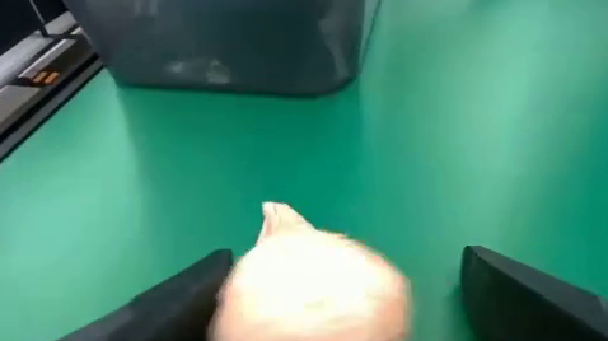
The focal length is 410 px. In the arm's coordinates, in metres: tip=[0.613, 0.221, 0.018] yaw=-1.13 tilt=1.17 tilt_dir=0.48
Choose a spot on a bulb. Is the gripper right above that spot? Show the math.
Bulb: pixel (304, 314)
Going straight down, the gripper lands at: (341, 296)
Gap right in the picture ≈ -0.007 m
Gap up in the picture ≈ -0.027 m
Picture right, in the arm's axes = (cos(yaw), sin(yaw)) = (cos(-1.13), sin(-1.13)) = (0.427, -0.904)
Picture up, in the arm's axes = (-sin(yaw), cos(yaw)) = (0.904, 0.427)
Move = gap right * picture right + gap up * picture up = -0.007 * (0.427, -0.904) + (-0.027) * (0.904, 0.427) = (-0.027, -0.005) m
Target = tip + move = (0.613, 0.221) + (-0.027, -0.005) = (0.586, 0.216) m
Length of the move = sqrt((-0.027)^2 + (-0.005)^2) = 0.027 m
Lined up (within 0.02 m)? 0.027 >= 0.02, so no
